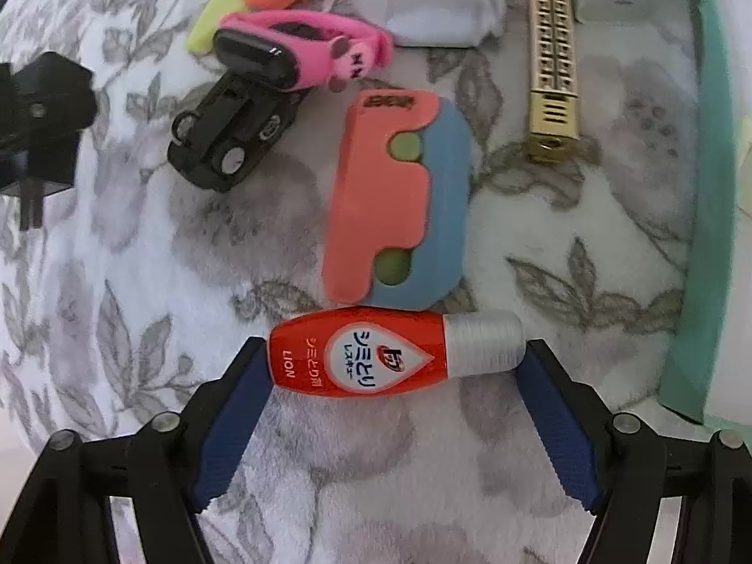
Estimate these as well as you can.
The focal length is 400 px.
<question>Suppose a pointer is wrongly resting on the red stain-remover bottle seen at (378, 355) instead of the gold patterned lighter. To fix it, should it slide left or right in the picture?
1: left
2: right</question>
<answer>2</answer>
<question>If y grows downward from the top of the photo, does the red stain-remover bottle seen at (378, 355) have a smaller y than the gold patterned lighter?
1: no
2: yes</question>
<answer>1</answer>
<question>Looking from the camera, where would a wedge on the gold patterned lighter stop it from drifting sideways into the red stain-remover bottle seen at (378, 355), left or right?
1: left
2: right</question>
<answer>1</answer>
